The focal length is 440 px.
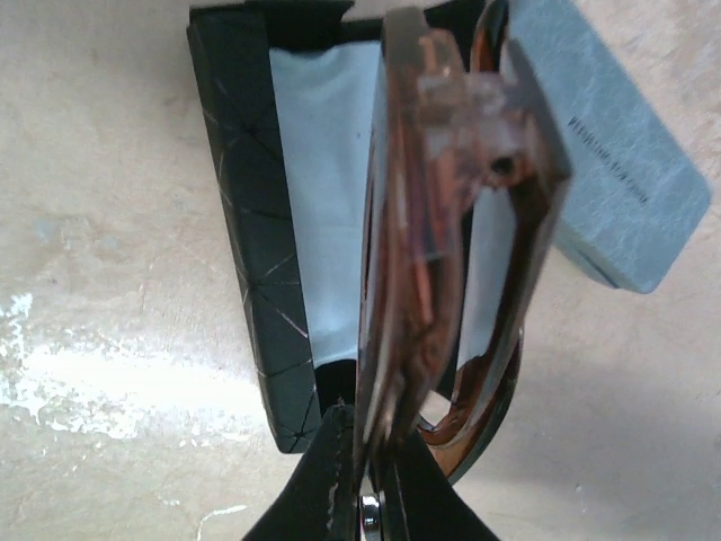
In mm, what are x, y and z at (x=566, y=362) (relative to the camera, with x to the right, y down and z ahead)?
(127, 56, 272)

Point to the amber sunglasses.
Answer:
[423, 225]

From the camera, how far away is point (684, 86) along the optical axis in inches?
9.61

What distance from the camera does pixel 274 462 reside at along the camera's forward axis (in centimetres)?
21.2

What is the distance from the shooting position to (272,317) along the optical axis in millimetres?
157

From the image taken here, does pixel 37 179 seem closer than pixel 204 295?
Yes

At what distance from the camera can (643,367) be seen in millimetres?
306

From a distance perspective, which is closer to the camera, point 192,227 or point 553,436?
point 192,227

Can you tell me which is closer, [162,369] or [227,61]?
[227,61]

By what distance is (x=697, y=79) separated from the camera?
24.6cm

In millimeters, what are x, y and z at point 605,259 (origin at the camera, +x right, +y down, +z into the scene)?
(118, -6, 212)

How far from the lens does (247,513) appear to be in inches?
8.44

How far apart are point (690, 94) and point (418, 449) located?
28.2 centimetres

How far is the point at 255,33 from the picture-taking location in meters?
0.13

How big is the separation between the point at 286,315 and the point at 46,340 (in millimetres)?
89

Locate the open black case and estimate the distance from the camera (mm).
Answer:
(240,214), 145 mm

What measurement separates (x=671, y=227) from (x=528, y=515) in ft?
0.70

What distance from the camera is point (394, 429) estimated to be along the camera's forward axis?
75 mm

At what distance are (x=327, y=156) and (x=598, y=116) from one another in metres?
0.11
